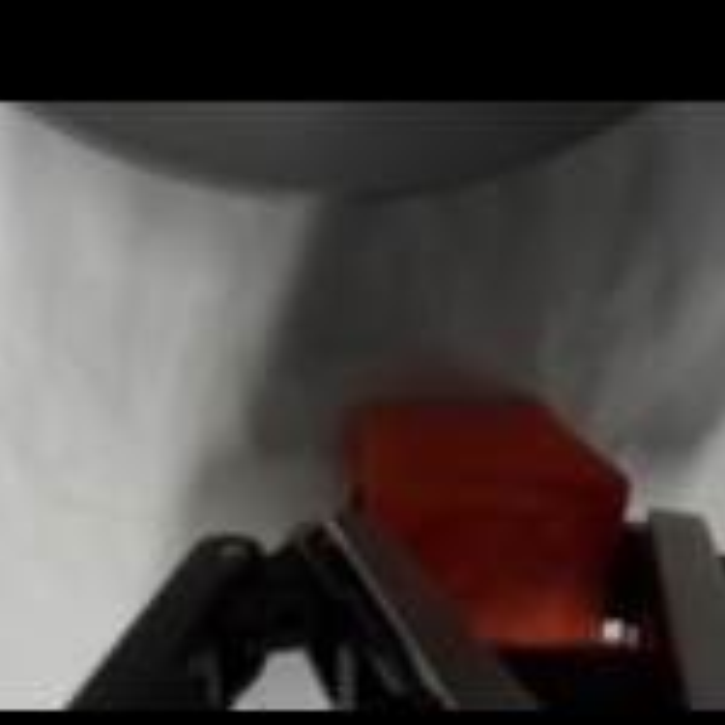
Guess how far the red cube seen at (480, 519) is from the lens. I need it in cm.
Answer: around 11.7 centimetres
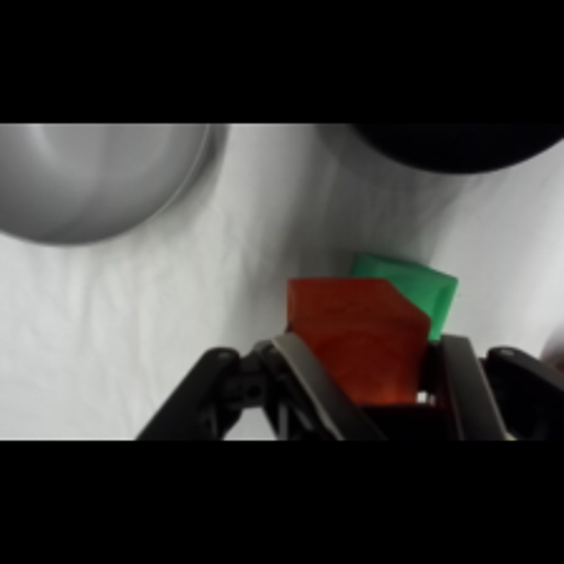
Guess how far the spot at (378, 215) is from the lens. I need it in cm.
Answer: around 23.4 centimetres
